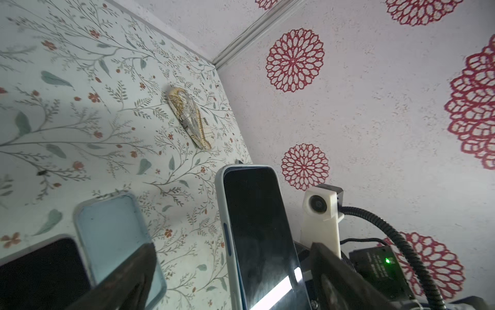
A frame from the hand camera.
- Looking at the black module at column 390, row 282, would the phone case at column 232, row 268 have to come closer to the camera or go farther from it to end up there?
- farther
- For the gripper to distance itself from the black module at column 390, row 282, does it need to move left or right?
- left
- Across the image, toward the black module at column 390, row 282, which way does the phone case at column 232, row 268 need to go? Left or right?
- right
